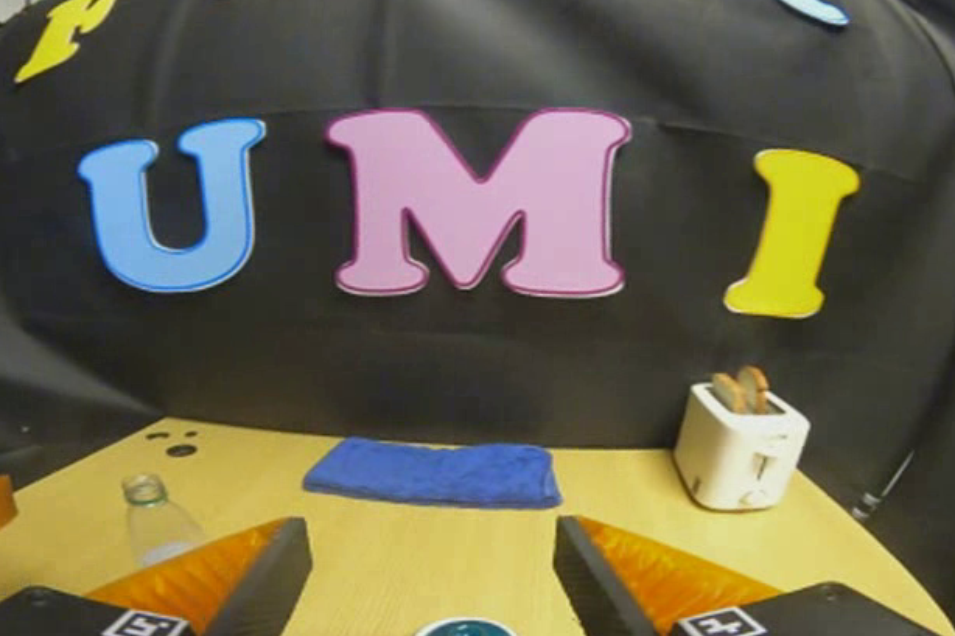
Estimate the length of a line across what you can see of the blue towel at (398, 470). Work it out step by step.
True size ≈ 35.9 cm
Edge pixels: (315, 467), (554, 478)
Size in the image = √((554 - 315)² + (478 - 467)²) = 239 px
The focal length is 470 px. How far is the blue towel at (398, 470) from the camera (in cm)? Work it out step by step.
Distance from the camera = focal length × true size / size in the image = 470 × 35.9 / 239 = 70.6 cm
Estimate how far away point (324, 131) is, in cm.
52.3
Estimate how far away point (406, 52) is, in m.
0.46
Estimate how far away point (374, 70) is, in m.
0.47
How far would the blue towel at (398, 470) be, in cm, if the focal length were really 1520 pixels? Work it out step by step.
Distance from the camera = focal length × true size / size in the image = 1520 × 35.9 / 239 = 228.3 cm
